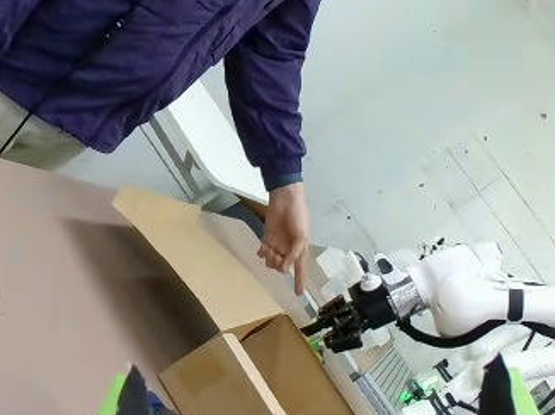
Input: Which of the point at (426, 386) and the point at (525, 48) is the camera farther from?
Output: the point at (525, 48)
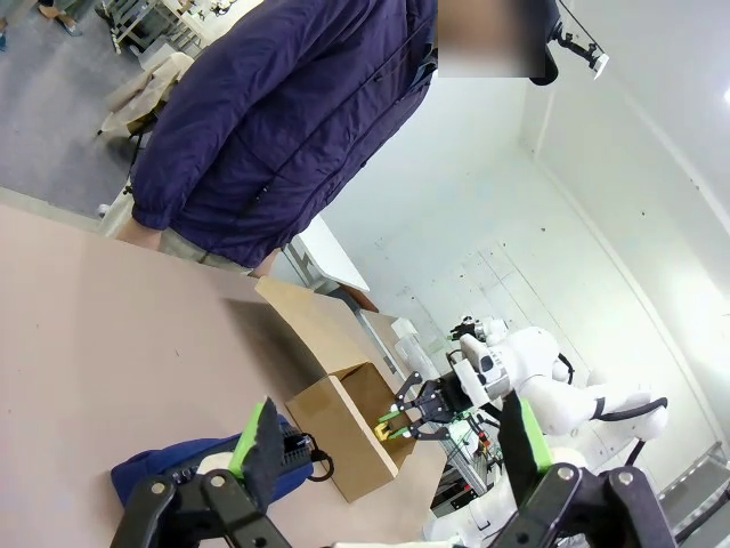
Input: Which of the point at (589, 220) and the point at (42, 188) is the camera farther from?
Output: the point at (589, 220)
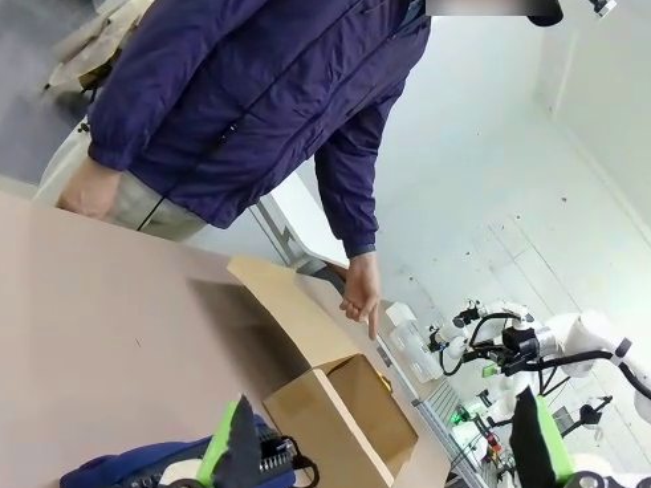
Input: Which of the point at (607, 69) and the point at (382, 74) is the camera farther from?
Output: the point at (607, 69)
